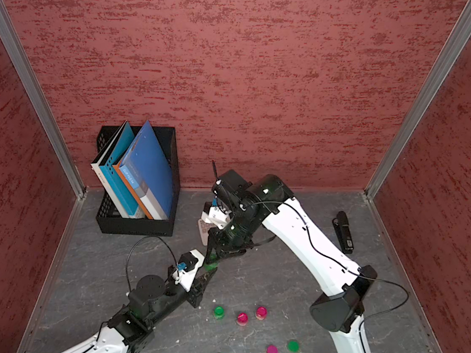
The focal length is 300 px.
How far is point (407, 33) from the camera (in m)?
0.822
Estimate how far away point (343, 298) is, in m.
0.494
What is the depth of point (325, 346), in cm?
85.6
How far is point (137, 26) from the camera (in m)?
0.802
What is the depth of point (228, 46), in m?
0.839
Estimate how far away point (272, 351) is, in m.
0.847
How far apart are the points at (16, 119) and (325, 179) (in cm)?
107.3
